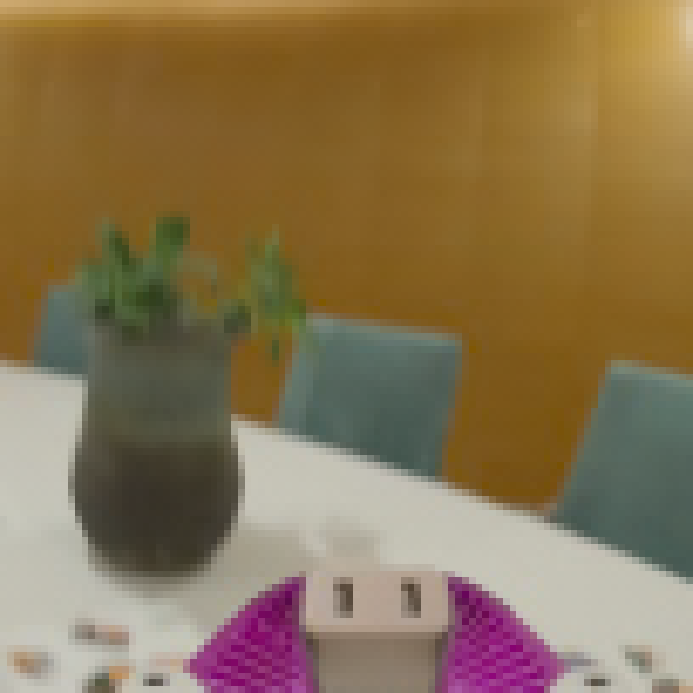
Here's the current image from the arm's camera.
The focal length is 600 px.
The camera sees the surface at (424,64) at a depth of 8.6 feet.
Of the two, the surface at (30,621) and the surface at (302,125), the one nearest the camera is the surface at (30,621).
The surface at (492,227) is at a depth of 8.3 feet.
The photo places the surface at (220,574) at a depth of 2.1 feet.
